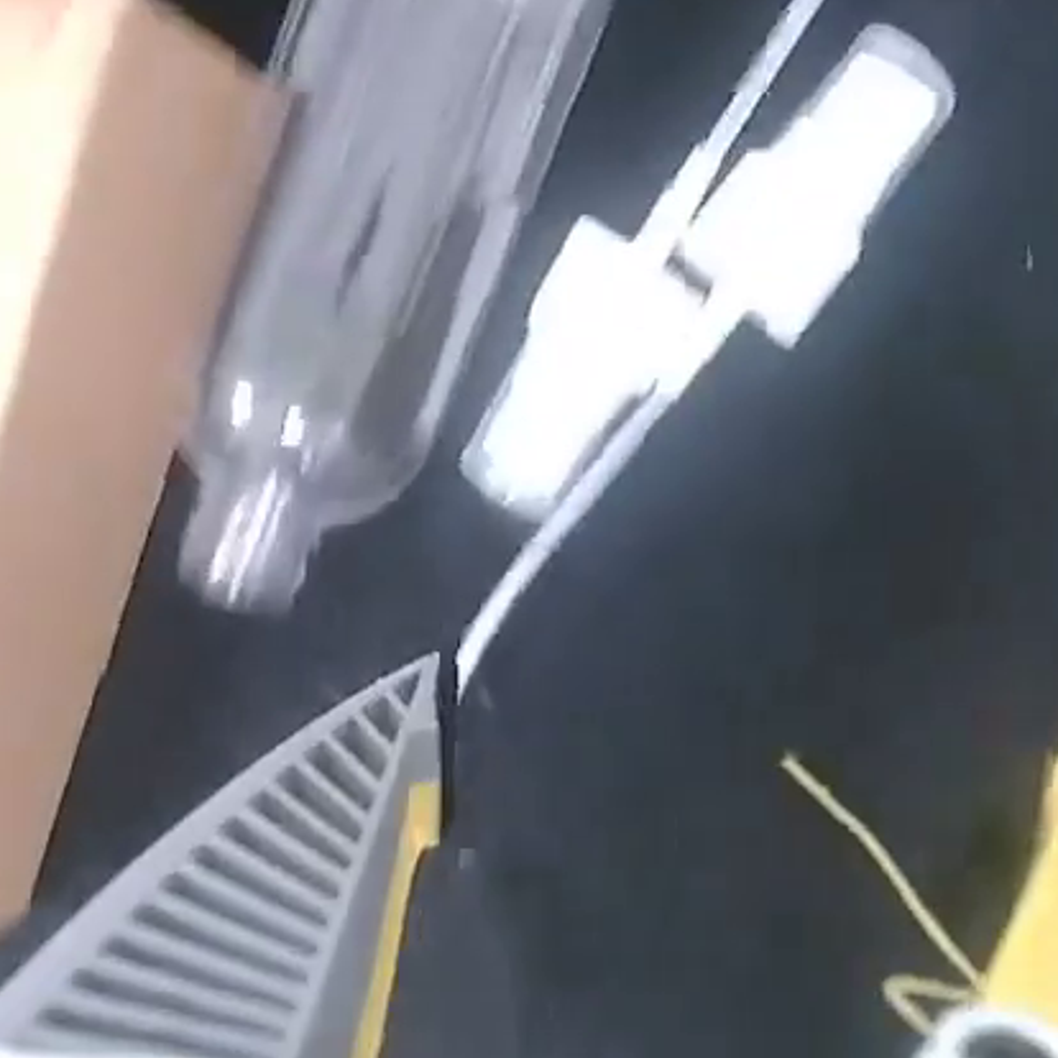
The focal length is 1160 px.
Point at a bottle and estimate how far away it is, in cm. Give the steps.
Pixel: (435, 44)
Endpoints: (264, 204), (489, 295)
Span in pixels = √((489 − 264)² + (295 − 204)²) = 243 px
Actual span ≈ 4.0 cm
Depth = focal length × actual span ÷ span in pixels = 1160 × 4.0 ÷ 243 = 19.1 cm
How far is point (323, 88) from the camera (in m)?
0.189
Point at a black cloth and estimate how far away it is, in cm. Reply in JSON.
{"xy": [951, 527], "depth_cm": 19.4}
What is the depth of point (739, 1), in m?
0.197
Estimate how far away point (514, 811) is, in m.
0.209
